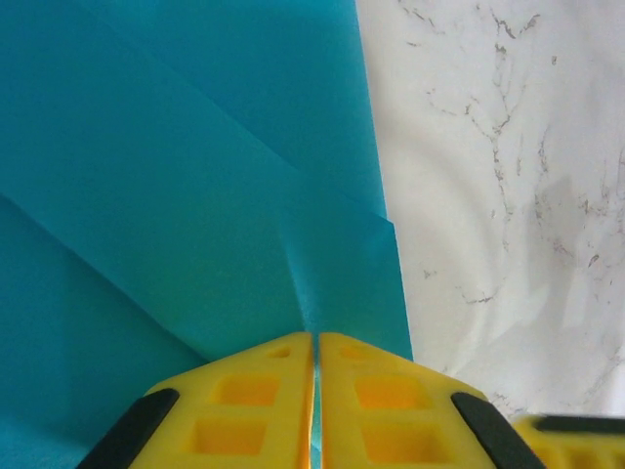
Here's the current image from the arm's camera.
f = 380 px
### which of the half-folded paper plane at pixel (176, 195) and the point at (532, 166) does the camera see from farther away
point at (532, 166)

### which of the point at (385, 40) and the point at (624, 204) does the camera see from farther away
point at (624, 204)

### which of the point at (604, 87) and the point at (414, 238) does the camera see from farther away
point at (604, 87)

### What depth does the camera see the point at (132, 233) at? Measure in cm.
6.3

